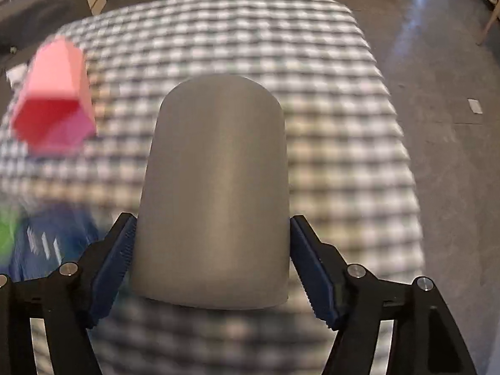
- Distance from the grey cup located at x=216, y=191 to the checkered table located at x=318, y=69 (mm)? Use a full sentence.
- The actual distance between the checkered table located at x=318, y=69 and the grey cup located at x=216, y=191 is close to 152 millimetres.
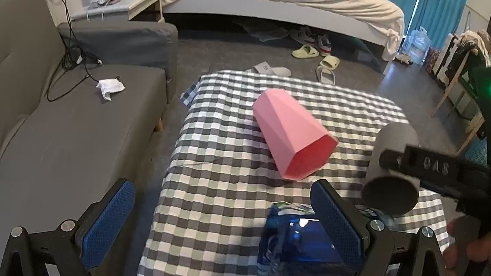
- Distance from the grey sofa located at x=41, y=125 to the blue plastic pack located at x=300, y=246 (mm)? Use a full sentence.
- The actual distance between the blue plastic pack located at x=300, y=246 and the grey sofa located at x=41, y=125 is close to 746 millimetres.
